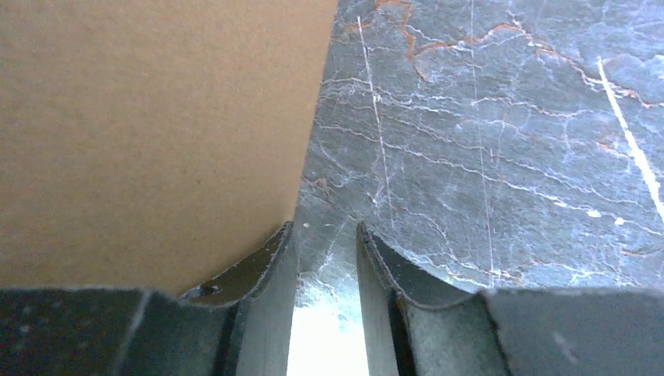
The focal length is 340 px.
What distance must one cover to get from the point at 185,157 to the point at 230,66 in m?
0.032

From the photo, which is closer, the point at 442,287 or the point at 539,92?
the point at 442,287

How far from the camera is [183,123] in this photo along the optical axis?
99 mm

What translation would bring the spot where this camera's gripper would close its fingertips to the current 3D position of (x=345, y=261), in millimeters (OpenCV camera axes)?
(9, 17, 10)

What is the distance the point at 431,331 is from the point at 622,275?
0.341 ft

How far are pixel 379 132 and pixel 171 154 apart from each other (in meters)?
0.084

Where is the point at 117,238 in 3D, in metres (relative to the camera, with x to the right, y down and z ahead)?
(-0.058, 0.013, 0.091)

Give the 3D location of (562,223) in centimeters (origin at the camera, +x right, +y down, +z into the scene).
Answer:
(8.1, 1.2, 11.7)

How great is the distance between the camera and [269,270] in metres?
0.090

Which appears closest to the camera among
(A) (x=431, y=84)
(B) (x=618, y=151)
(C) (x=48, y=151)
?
(C) (x=48, y=151)

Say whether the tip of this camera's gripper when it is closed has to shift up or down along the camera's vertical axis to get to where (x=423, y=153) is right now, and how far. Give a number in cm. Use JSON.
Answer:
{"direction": "up", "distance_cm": 3.1}

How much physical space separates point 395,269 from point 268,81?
0.264 feet

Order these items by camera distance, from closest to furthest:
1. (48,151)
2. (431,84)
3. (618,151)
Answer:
(48,151), (618,151), (431,84)

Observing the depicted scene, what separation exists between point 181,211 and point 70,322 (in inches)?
3.12

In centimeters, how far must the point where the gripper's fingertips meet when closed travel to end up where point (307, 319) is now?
5.6

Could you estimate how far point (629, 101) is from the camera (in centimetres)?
10.6

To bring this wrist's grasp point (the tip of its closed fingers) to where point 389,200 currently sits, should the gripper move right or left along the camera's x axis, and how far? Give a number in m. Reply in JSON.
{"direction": "right", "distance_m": 0.027}

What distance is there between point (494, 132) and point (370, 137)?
0.160 feet

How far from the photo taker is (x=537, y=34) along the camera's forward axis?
11.5 centimetres

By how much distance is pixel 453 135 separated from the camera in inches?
5.17

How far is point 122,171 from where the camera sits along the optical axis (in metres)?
0.087

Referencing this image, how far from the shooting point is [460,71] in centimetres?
12.8

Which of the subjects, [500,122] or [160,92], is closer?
[160,92]

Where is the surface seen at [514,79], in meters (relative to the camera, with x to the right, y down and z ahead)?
(0.066, -0.039, 0.120)

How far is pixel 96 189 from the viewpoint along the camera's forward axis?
0.083m

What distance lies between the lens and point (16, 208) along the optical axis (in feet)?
0.229

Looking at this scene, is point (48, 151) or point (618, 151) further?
point (618, 151)
